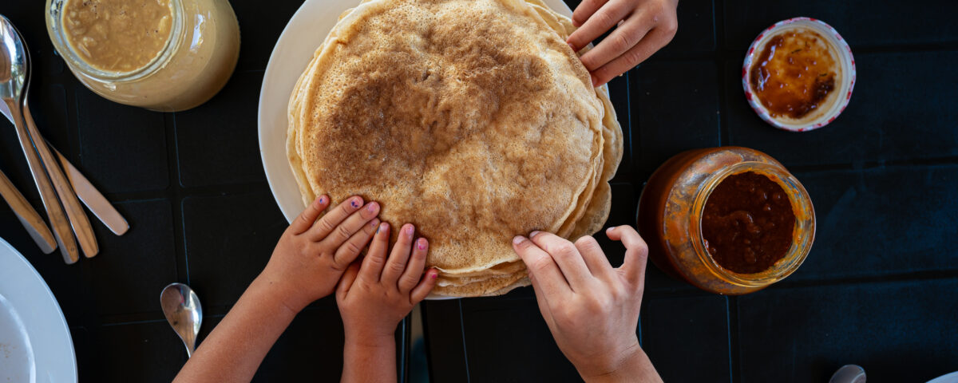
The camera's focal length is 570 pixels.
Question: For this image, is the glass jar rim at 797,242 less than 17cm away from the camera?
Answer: Nope

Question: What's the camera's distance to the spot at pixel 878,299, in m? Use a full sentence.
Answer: In this image, the depth of the spot at pixel 878,299 is roughly 0.409m.

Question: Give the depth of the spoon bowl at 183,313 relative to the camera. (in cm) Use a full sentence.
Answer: The z-distance from the camera to the spoon bowl at 183,313 is 38.3cm.

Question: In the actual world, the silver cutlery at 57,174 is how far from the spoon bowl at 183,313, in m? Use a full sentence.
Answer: Measured point to point, the silver cutlery at 57,174 and the spoon bowl at 183,313 are 0.122m apart.

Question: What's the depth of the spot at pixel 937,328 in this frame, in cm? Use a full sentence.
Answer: Along the camera's viewing axis, the spot at pixel 937,328 is 41.4cm out.

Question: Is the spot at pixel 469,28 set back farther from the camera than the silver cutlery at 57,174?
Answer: Nope

